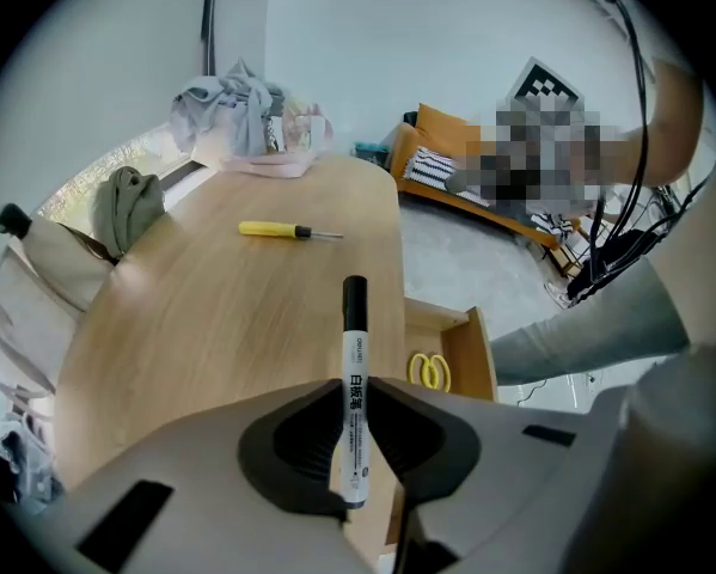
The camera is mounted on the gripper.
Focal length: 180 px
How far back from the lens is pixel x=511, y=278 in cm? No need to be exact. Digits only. 102
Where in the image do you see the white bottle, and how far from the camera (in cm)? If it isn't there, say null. null
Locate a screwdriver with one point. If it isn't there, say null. x=283, y=230
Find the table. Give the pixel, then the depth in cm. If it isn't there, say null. x=210, y=311, 17 cm
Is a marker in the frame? Yep
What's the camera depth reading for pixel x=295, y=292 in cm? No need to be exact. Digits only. 20
